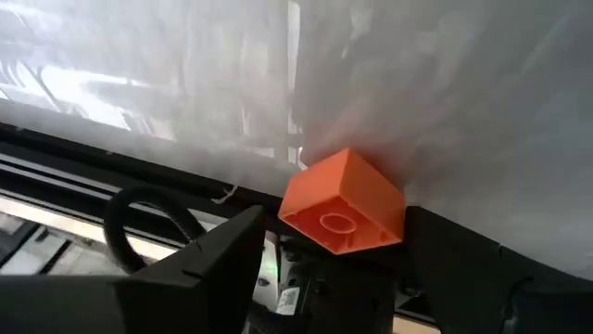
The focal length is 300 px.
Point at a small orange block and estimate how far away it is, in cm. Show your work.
Position in the image: (343, 207)
Edge pixels: (299, 173), (401, 239)
Span in the image = √((401 − 299)² + (239 − 173)²) = 121 px
Real span ≈ 4.4 cm
Distance = focal length × real span ÷ span in the image = 300 × 4.4 ÷ 121 = 10.9 cm
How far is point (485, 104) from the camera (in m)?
0.082
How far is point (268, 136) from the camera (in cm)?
11.6
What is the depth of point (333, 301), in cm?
12.4
